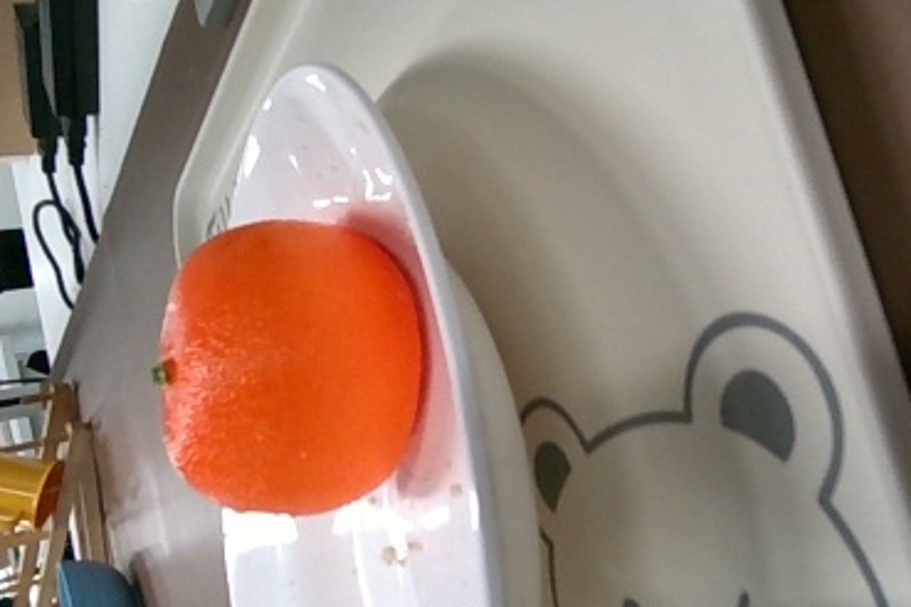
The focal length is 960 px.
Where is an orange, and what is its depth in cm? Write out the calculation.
Pixel: (287, 371)
Edges: (277, 512), (302, 222)
Size in the image = sqrt((302 - 277)^2 + (512 - 222)^2) = 291 px
Actual size: about 6.5 cm
Distance = focal length * actual size / size in the image = 960 * 6.5 / 291 = 21.4 cm
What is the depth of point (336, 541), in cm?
28.6
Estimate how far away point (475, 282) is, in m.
0.236
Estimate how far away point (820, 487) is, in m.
0.150
